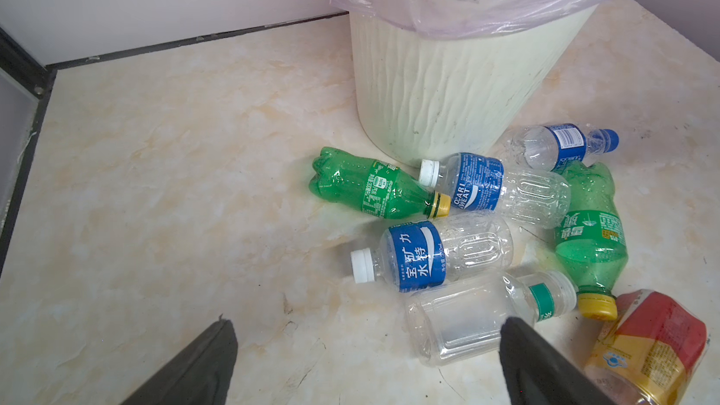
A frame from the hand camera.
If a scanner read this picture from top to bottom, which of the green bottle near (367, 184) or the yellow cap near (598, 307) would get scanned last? the yellow cap
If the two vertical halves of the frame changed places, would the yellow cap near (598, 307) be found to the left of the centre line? yes
